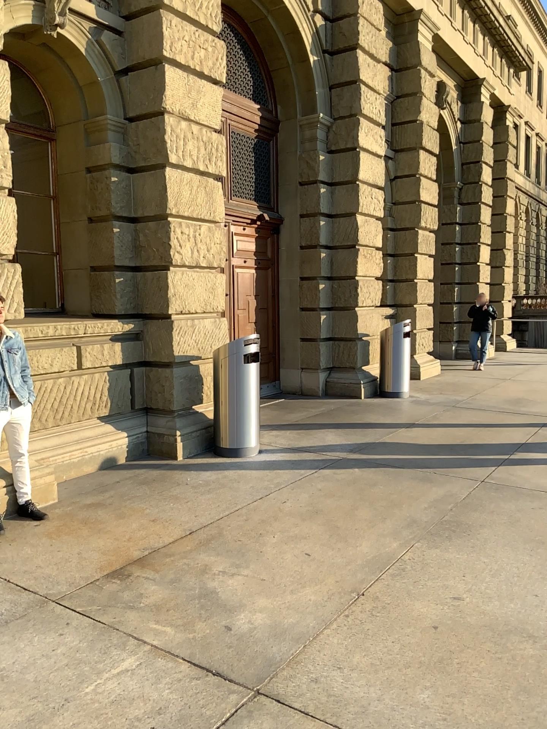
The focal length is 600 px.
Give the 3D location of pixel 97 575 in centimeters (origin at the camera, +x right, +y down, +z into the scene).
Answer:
(-104, 130, 359)

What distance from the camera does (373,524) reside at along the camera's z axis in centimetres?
433

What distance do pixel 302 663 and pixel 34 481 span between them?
289 centimetres

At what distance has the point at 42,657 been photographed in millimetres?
2814

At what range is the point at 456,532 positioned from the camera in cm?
412

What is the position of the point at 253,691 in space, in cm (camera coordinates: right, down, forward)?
(-8, 142, 256)

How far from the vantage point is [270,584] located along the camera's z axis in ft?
11.5

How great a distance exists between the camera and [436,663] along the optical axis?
276 centimetres

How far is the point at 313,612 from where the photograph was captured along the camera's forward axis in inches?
125

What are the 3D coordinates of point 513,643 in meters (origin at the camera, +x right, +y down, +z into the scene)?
(1.16, 1.38, 2.91)

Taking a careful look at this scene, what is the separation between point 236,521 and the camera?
176 inches

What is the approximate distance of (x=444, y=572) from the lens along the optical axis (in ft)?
11.8

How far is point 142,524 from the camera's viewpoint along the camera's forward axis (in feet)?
14.6

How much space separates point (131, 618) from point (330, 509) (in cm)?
192

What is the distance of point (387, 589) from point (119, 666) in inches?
59.2
